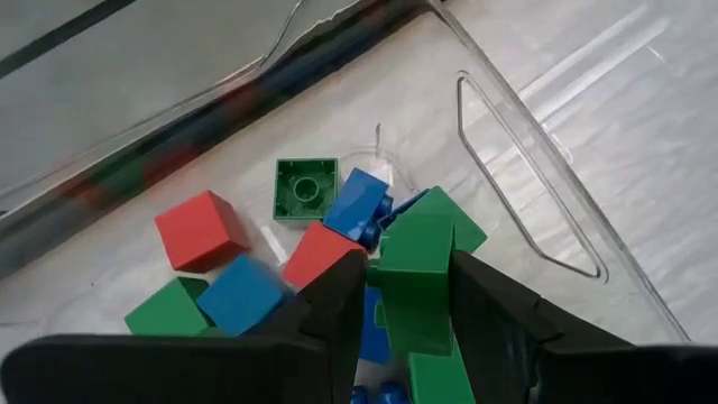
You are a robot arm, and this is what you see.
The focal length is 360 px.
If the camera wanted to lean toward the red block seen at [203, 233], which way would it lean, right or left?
left
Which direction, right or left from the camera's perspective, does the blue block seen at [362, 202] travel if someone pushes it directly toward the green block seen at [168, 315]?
left
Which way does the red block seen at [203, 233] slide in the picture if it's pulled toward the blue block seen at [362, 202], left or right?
right
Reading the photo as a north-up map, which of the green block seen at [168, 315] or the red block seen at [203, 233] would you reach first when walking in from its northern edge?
the red block
